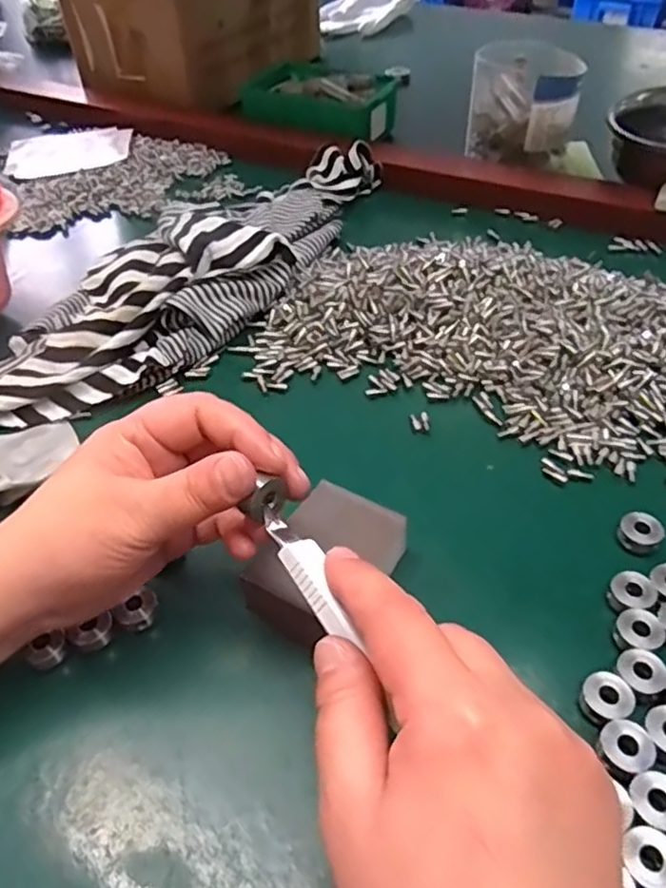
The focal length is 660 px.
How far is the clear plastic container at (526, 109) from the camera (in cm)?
64.1
